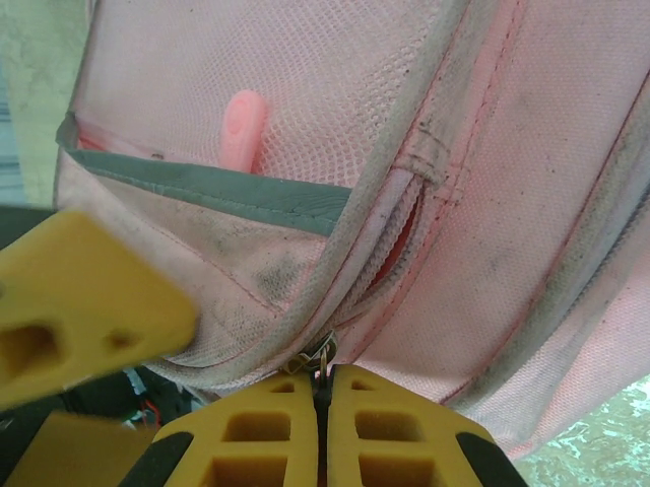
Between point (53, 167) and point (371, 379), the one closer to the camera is point (371, 379).
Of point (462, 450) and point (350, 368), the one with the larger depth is point (350, 368).
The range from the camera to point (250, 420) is 3 inches.
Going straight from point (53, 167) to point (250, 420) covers 21 inches.
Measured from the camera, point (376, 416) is 3 inches away.
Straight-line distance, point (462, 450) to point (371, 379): 1 inch.
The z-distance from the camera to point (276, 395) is 3 inches.
